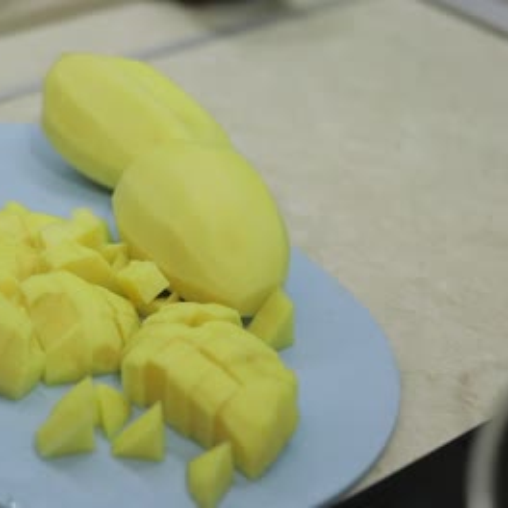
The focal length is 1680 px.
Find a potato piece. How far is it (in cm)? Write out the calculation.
Position in the image: (258, 424)
Edge pixels: (241, 470), (274, 380)
Size in pixels = √((274 − 241)² + (470 − 380)²) = 96 px
Physical size ≈ 4.1 cm
Depth = focal length × physical size / size in pixels = 1680 × 4.1 / 96 = 71.7 cm
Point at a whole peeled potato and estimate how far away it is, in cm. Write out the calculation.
Position in the image: (204, 224)
Edge pixels: (133, 162), (279, 285)
Size in pixels = √((279 − 133)² + (285 − 162)²) = 191 px
Physical size ≈ 9.0 cm
Depth = focal length × physical size / size in pixels = 1680 × 9.0 / 191 = 79.2 cm
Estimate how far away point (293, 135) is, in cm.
97.9
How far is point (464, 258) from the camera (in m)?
0.87
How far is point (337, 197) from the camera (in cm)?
91.7
